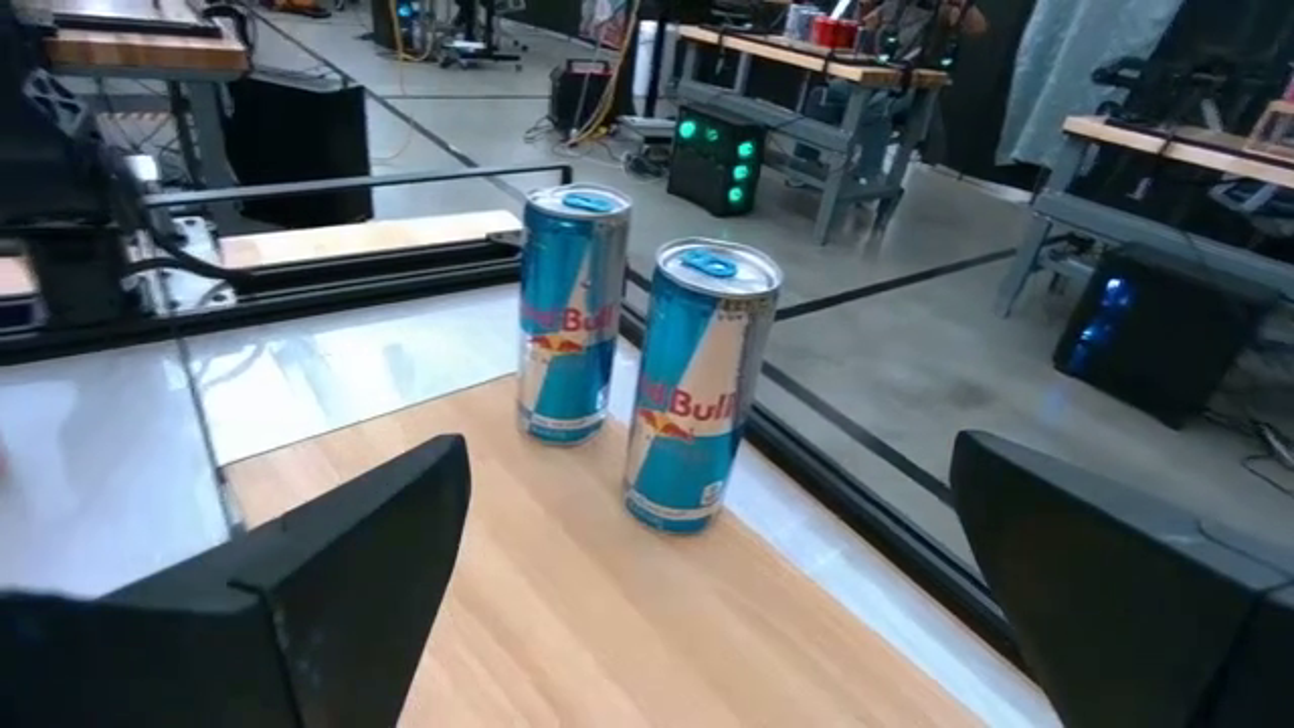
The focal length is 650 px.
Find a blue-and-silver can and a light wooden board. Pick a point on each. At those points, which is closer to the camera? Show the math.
Blue-and-silver can: pixel (716, 282), depth ≈ 26.4 cm
Light wooden board: pixel (779, 51), depth ≈ 325.1 cm
Comparison: 26.4 < 325.1
Closer: blue-and-silver can
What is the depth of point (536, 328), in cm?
33.3
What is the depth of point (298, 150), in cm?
246.5
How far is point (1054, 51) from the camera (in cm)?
394.0
